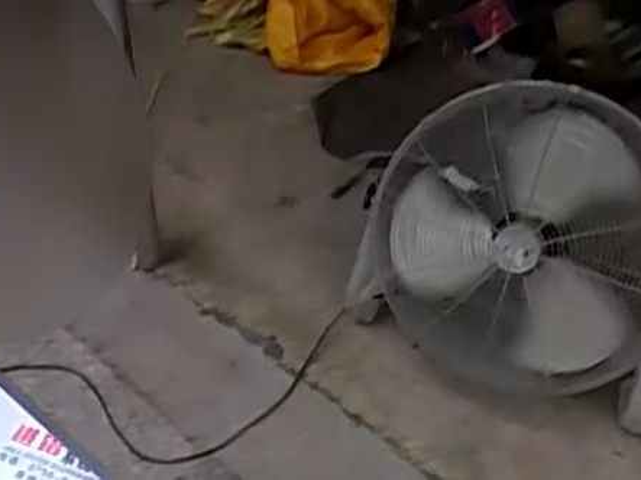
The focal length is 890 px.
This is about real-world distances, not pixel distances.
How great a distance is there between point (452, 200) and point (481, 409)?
1.213ft

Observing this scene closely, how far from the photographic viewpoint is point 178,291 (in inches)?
68.35

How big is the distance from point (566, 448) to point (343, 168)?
2.536 feet

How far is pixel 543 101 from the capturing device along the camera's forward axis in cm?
155.7

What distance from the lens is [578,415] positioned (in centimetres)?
152.8

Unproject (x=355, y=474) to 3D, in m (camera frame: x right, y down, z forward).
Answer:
(0.059, 0.398, 1.517)

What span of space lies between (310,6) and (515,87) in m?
0.880

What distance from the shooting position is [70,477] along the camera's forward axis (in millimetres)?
306

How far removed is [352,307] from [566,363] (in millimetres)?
403

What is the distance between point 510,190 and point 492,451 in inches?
18.03

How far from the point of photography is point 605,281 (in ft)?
5.086

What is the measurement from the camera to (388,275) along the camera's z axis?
5.421 ft

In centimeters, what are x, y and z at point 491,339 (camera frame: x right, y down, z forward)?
(30.3, 17.6, 159.7)

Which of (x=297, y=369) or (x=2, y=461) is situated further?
(x=297, y=369)

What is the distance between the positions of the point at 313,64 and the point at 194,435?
1.049m

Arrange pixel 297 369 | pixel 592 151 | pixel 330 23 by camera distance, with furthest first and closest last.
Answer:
pixel 330 23
pixel 297 369
pixel 592 151

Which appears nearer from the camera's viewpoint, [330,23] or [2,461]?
[2,461]

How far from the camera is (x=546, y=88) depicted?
1549 millimetres

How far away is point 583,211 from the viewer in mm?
1493

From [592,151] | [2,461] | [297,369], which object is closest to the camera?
[2,461]

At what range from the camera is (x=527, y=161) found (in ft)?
5.086

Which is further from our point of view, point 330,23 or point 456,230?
point 330,23

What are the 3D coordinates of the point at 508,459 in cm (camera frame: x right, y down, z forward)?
(31.9, 37.2, 152.6)
